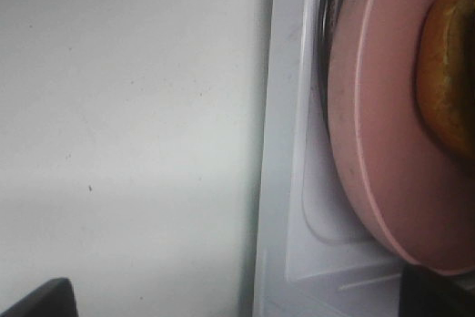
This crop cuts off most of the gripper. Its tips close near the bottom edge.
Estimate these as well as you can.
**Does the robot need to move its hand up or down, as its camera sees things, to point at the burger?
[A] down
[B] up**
B

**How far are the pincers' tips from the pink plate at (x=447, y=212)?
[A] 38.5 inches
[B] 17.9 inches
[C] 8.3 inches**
C

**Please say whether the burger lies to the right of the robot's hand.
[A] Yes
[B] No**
A

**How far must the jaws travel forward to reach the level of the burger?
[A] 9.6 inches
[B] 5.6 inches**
B

